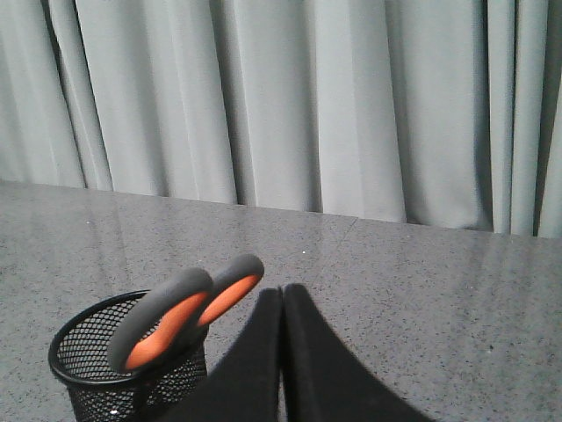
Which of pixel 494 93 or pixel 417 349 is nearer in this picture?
pixel 417 349

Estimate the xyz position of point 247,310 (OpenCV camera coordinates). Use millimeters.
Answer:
(-38, 110, 437)

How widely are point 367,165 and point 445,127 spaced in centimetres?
11.9

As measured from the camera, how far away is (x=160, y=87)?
76.4 centimetres

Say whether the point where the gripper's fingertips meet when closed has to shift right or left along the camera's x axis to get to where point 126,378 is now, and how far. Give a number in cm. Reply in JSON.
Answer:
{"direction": "left", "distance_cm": 7.8}

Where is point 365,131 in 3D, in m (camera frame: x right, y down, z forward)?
(0.117, -0.101, 0.617)

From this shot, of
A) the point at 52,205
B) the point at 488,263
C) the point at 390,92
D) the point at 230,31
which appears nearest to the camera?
the point at 488,263

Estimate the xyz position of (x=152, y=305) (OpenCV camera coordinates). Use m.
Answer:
(-0.052, 0.041, 0.171)

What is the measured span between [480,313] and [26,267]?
1.758 feet

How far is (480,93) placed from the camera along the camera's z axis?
1.869ft

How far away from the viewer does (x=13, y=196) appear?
2.825ft

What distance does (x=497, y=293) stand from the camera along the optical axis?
1.466ft

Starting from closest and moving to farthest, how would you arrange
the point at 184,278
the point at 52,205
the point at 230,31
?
1. the point at 184,278
2. the point at 230,31
3. the point at 52,205

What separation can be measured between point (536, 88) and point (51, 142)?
0.83 metres

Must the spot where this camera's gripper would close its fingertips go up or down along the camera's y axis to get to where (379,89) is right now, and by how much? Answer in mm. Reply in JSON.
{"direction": "up", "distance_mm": 188}

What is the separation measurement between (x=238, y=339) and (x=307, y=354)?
0.60 inches

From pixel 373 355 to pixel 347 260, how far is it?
17.2 centimetres

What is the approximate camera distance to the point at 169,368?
0.719ft

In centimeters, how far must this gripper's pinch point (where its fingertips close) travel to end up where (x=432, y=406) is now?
25.1

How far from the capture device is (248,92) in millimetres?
665

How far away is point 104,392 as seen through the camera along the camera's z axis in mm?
213

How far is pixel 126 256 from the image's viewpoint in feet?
1.88

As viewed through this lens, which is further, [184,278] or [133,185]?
[133,185]

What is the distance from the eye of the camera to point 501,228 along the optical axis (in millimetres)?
600

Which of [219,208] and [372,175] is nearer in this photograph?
[372,175]

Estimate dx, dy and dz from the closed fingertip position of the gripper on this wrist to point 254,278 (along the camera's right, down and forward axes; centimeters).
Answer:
(-1.5, 0.5, 8.8)

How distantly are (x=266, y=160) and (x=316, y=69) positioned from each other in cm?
16.1
